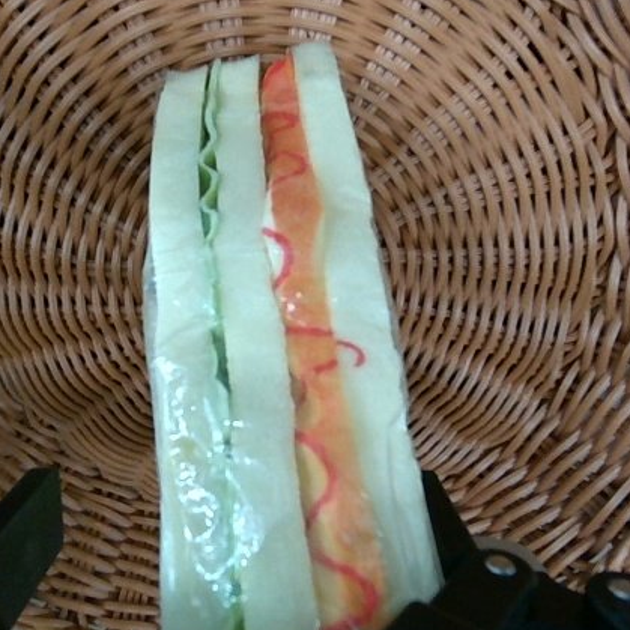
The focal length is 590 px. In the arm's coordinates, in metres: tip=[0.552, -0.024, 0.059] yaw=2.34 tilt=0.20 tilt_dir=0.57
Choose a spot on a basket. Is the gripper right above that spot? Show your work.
Basket: pixel (578, 224)
Spot straight below the gripper: (250, 394)
Gap right in the picture ≈ 0.104 m
Gap up in the picture ≈ 0.061 m
Picture right, in the arm's axes = (cos(yaw), sin(yaw)) = (cos(2.34), sin(2.34)) = (-0.696, 0.718)
Picture up, in the arm's axes = (-sin(yaw), cos(yaw)) = (-0.718, -0.696)
Move = gap right * picture right + gap up * picture up = 0.104 * (-0.696, 0.718) + 0.061 * (-0.718, -0.696) = (-0.116, 0.032) m
New position = tip + move = (0.552, -0.024) + (-0.116, 0.032) = (0.436, 0.008) m
Distance to move = sqrt((-0.116)^2 + 0.032^2) = 0.120 m
Lined up (within 0.02 m)? 0.120 >= 0.02, so no
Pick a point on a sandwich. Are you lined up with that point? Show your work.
Sandwich: pixel (277, 375)
Spot straight below the gripper: (250, 394)
Gap right in the picture ≈ 0.013 m
Gap up in the picture ≈ 0.053 m
Picture right, in the arm's axes = (cos(yaw), sin(yaw)) = (cos(2.34), sin(2.34)) = (-0.696, 0.718)
Picture up, in the arm's axes = (-sin(yaw), cos(yaw)) = (-0.718, -0.696)
Move = gap right * picture right + gap up * picture up = 0.013 * (-0.696, 0.718) + 0.053 * (-0.718, -0.696) = (-0.047, -0.028) m
New position = tip + move = (0.552, -0.024) + (-0.047, -0.028) = (0.505, -0.052) m
Distance to move = sqrt((-0.047)^2 + (-0.028)^2) = 0.055 m
Lined up (within 0.02 m)? 0.055 >= 0.02, so no
